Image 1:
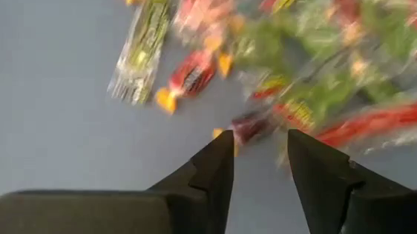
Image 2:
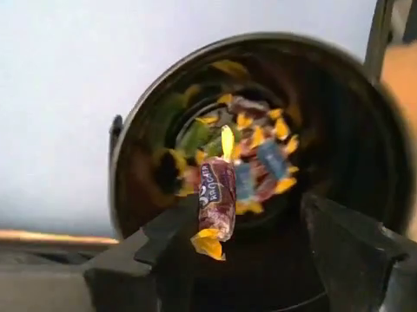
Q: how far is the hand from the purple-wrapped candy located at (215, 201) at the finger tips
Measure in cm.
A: It measures 1.6 centimetres.
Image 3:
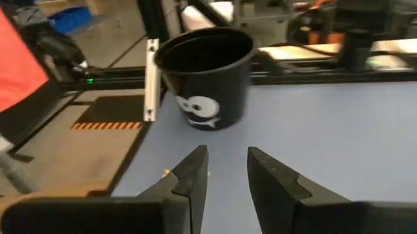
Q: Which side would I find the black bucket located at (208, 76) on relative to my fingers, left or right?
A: The black bucket located at (208, 76)? left.
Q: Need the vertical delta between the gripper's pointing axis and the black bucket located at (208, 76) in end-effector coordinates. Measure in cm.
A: Jog 1.2 centimetres up.
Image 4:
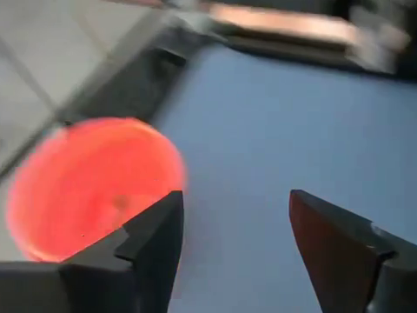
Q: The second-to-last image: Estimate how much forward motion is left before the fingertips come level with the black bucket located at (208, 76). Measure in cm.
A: About 16.5 centimetres, forward only.
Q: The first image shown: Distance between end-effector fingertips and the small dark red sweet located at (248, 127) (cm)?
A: Distance is 3.9 centimetres.
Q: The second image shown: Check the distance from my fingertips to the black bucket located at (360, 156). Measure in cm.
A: Around 10.3 centimetres to the black bucket located at (360, 156).
